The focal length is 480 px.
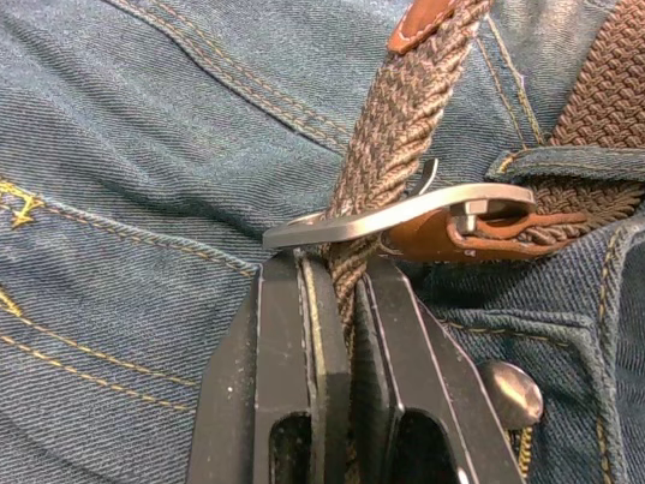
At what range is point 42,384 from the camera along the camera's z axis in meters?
0.10

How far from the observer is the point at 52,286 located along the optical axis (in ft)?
0.38

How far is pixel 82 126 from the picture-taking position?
5.48 inches

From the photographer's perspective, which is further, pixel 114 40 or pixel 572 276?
pixel 114 40

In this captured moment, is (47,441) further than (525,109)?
No

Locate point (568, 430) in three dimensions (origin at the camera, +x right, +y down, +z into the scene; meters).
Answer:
(0.044, 0.034, 0.085)

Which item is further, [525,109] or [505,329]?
[525,109]

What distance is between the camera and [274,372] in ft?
0.20

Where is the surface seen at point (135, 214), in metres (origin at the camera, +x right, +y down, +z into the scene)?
(-0.052, -0.008, 0.129)

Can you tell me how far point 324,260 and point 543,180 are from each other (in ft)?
0.29

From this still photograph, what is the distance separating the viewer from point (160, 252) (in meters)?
0.12

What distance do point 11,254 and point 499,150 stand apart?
0.15 meters

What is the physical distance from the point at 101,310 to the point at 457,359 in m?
0.09

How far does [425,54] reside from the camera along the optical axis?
0.08 m

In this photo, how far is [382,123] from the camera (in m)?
0.08

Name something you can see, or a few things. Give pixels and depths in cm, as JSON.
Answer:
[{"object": "buckle", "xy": [402, 210], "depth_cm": 7.3}, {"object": "braided belt", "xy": [402, 107], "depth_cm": 7.7}]

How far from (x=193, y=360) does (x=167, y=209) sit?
44 millimetres

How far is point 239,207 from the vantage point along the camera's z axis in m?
0.13
